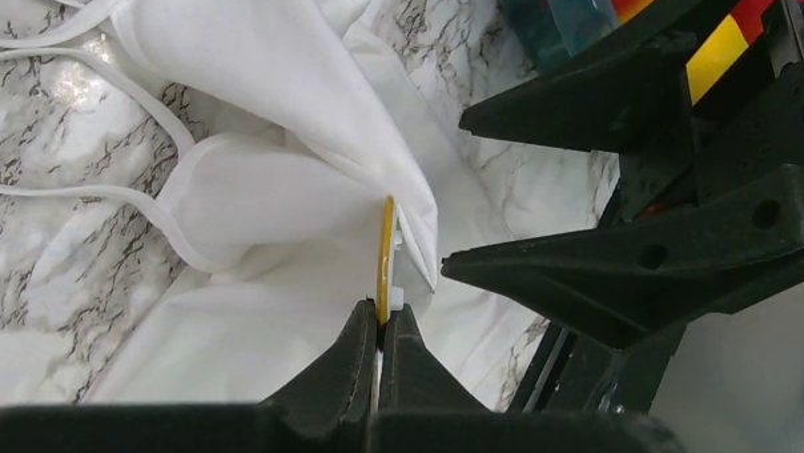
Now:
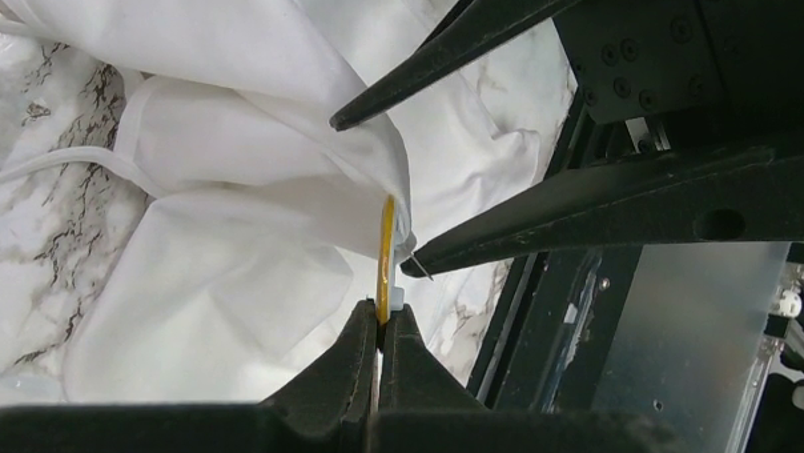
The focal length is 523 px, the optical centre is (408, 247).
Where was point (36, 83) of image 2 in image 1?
[94, 173]
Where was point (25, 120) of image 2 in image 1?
[78, 205]
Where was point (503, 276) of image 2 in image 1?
[511, 392]
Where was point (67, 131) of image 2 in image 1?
[111, 216]
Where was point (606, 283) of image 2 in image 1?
[620, 409]
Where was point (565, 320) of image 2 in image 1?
hidden
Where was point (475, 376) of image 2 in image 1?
out of view
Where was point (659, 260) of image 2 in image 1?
[679, 391]
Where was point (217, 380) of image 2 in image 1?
out of view
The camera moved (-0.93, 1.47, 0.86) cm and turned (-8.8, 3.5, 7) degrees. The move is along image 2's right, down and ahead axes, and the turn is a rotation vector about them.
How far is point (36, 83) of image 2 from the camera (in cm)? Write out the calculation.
Match in image 1: (94, 173)
Lens distortion: small
Without the rotation = (94, 173) rotated by (8.8, -3.5, -7) degrees = (26, 128)
Parallax in y = 128 - 83 = 45 px
Pixels from centre = 128 - 247 = -119 px
Depth = (focal length * move down - pixels from centre * move ahead) / parallax = (523 * 1.47 - (-119) * 0.86) / 45 = (768.81 - (-102.34)) / 45 = 871.15 / 45 = 19.4 cm
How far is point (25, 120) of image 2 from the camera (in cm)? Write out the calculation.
Match in image 1: (78, 205)
Lens distortion: small
Without the rotation = (78, 205) rotated by (8.8, -3.5, -7) degrees = (17, 165)
Parallax in y = 165 - 120 = 45 px
Pixels from centre = 165 - 247 = -82 px
Depth = (focal length * move down - pixels from centre * move ahead) / parallax = (523 * 1.47 - (-82) * 0.86) / 45 = (768.81 - (-70.52)) / 45 = 839.33 / 45 = 18.7 cm
